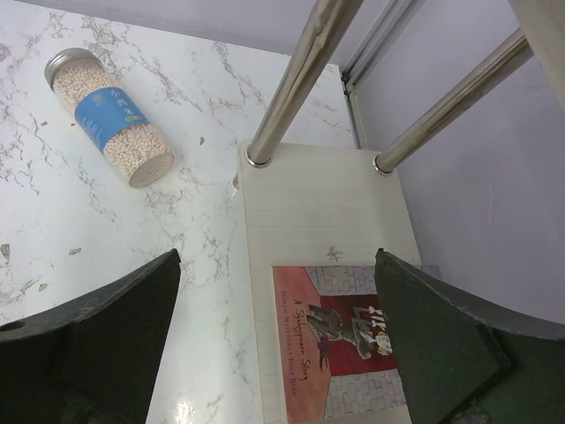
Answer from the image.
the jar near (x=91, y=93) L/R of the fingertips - left
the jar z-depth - 341 mm
